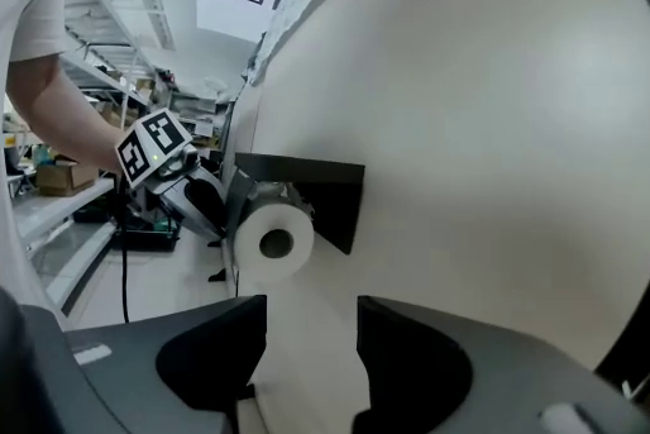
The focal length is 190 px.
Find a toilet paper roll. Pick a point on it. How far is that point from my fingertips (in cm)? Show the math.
Where the fingertips would meet: pixel (296, 293), depth ~ 10.7 cm
Toilet paper roll: pixel (273, 241), depth ~ 20.4 cm
Ahead = object depth - fingertip depth = 20.4 - 10.7 = 9.7 cm
Right of the fingertips ~ -3.1 cm
Down from the fingertips ~ -1.2 cm
Straight-line distance = sqrt(ahead**2 + right**2 + down**2) = sqrt(9.7**2 + (-3.1)**2 + (-1.2)**2) = 10.3 cm
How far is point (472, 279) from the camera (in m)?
0.09
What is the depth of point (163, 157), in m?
0.20
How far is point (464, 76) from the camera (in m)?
0.10
